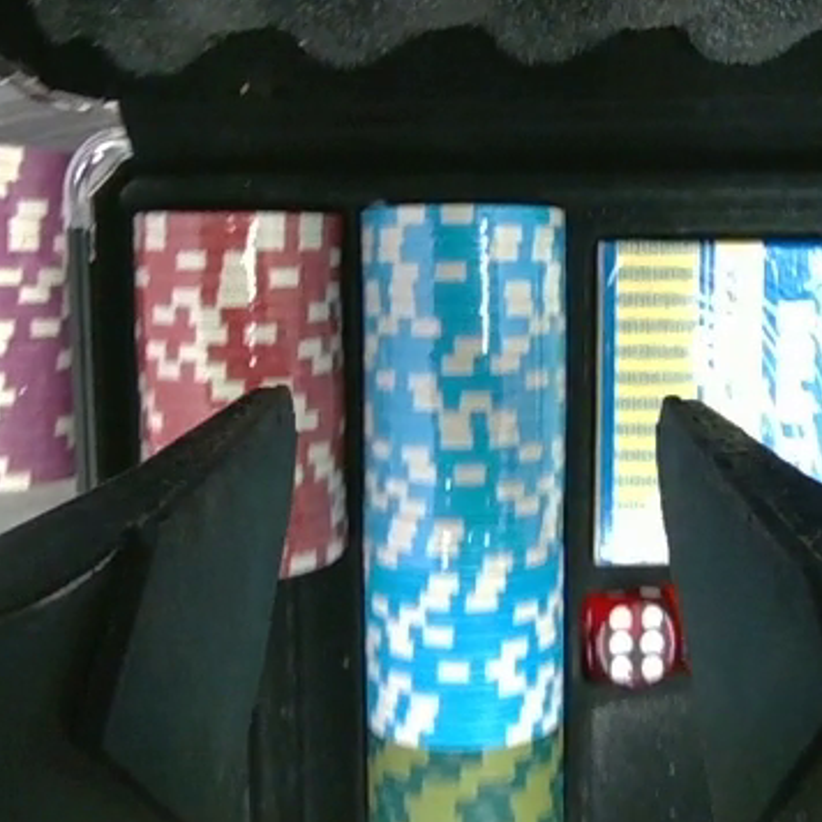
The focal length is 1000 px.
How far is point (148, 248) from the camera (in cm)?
18.3
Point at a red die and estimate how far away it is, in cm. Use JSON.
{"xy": [636, 645], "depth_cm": 20.2}
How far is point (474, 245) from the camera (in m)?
0.178
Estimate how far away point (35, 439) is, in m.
0.195
